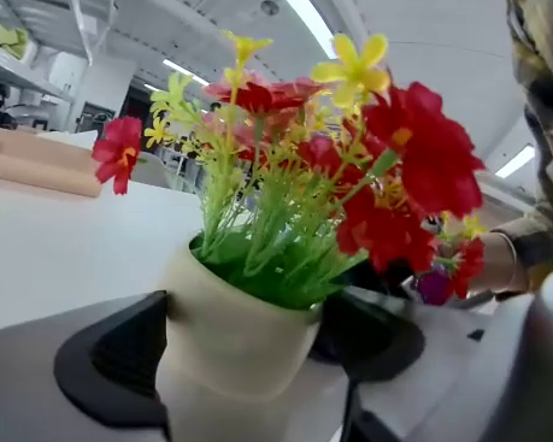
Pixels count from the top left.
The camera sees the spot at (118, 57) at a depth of 8ft.
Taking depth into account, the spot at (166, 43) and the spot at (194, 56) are 2ft apart.
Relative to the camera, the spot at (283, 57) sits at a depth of 8ft.
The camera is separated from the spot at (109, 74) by 9ft.
